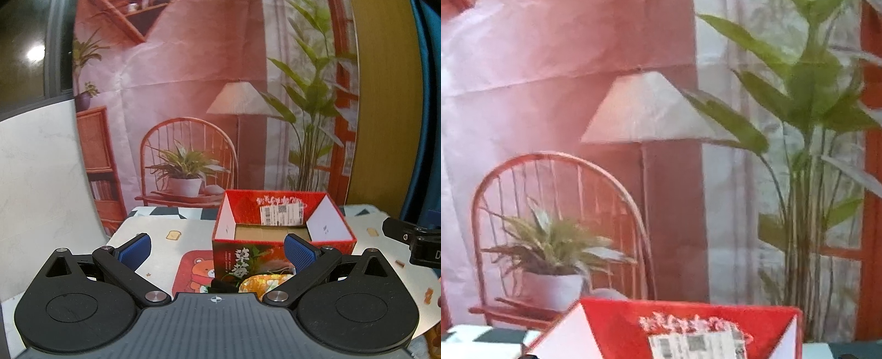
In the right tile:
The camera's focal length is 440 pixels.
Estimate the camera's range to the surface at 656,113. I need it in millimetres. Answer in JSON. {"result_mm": 764}
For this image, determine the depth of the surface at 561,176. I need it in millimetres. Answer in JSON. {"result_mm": 831}
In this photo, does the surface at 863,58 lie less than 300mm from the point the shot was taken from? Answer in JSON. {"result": false}
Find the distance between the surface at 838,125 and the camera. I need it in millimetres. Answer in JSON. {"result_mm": 688}
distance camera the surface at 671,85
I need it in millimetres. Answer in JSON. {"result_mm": 749}
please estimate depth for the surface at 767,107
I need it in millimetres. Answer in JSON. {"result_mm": 716}
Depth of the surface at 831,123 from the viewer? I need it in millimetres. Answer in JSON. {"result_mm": 690}
